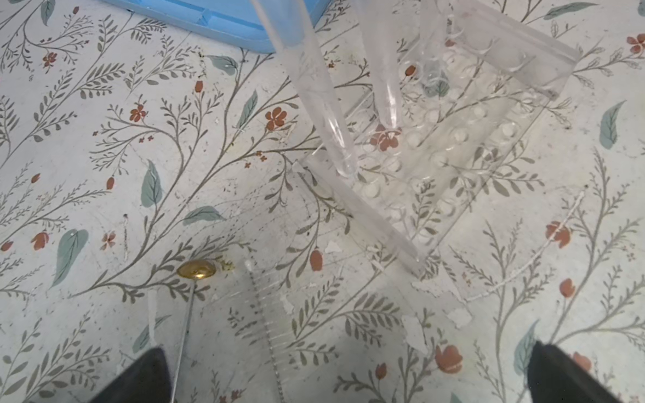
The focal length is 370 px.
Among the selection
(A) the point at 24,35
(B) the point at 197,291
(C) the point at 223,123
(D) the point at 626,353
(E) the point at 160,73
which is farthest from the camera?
(A) the point at 24,35

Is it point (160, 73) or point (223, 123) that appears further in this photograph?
point (160, 73)

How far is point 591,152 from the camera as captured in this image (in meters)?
0.190

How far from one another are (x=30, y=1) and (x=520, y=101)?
0.431 m

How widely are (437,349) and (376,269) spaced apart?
4.5 cm

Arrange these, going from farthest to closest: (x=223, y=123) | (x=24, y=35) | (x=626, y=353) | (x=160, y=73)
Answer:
1. (x=24, y=35)
2. (x=160, y=73)
3. (x=223, y=123)
4. (x=626, y=353)

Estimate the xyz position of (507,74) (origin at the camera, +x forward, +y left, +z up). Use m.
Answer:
(0.215, -0.116, 0.074)

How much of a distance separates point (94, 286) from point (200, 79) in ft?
0.465

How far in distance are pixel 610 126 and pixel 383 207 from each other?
0.134 metres

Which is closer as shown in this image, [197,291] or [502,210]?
[502,210]

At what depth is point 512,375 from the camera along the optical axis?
0.561 ft

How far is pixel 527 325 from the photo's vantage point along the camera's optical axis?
0.574 ft

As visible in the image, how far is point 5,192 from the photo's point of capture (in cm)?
27.6

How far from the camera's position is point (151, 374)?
9.4 cm

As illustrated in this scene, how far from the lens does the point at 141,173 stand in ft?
0.838

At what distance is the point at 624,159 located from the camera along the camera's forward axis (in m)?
0.185

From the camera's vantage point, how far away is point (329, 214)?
215 mm

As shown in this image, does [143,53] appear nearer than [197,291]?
No

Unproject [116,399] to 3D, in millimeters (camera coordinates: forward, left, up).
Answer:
(83, 41, -37)

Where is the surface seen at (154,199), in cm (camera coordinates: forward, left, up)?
(24.6, 10.6, 0.3)

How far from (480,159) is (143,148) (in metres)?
0.220

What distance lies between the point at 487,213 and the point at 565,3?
15.0 cm

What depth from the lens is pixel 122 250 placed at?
240mm
